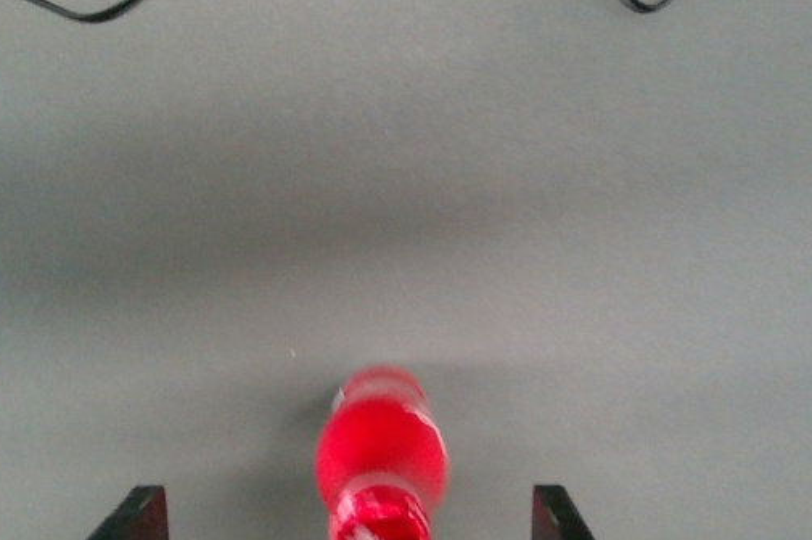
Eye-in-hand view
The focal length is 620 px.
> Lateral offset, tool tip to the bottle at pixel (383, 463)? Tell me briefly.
10 mm right, approximately.
